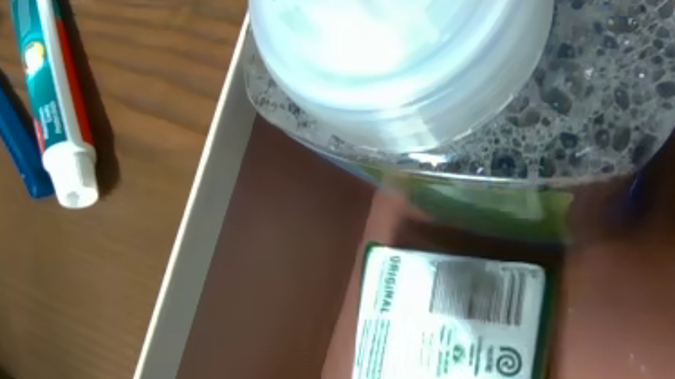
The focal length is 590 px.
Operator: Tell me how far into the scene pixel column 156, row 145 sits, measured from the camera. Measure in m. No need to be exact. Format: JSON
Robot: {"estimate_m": 0.26}
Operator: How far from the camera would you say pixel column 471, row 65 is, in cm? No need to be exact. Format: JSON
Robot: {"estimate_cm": 8}
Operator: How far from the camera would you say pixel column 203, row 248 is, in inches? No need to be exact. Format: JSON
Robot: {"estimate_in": 5}
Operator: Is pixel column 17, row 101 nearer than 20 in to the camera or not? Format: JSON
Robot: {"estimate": true}
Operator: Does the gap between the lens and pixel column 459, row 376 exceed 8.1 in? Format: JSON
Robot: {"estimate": false}
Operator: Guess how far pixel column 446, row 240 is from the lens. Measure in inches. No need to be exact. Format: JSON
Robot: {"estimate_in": 8}
